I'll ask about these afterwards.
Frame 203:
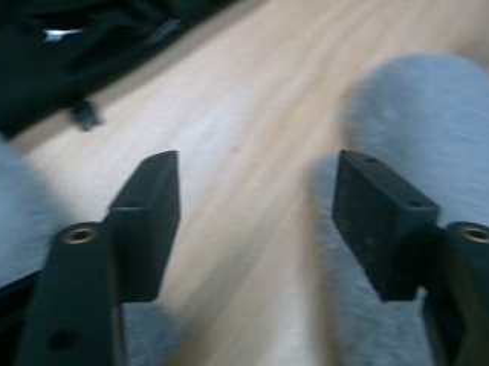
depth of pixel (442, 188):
5.4 inches
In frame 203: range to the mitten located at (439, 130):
6.0 inches
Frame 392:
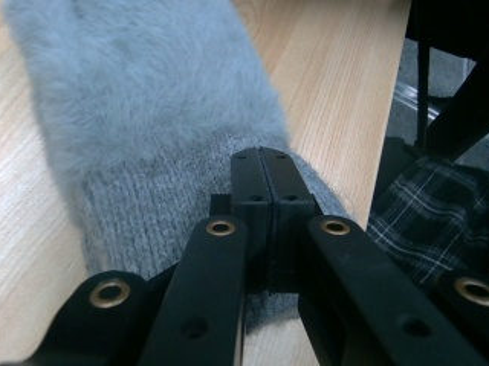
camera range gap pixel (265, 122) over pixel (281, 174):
3.1 inches
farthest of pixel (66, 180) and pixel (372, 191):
pixel (372, 191)
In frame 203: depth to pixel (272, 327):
5.5 inches
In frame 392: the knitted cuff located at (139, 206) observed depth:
4.8 inches
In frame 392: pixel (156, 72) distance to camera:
6.5 inches
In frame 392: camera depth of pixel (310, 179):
6.3 inches
